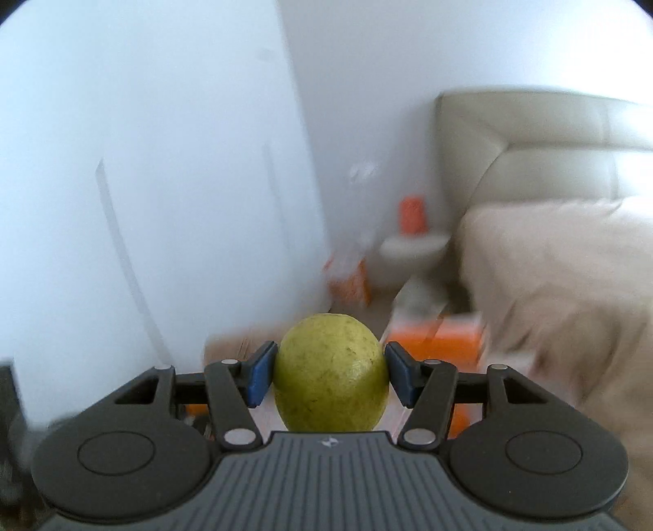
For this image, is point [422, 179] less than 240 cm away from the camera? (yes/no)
Yes.

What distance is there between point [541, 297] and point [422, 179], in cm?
118.6 cm.

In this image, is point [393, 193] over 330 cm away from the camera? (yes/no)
No.

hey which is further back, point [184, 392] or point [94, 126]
Point [94, 126].

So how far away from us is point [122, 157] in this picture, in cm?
58.6 cm.

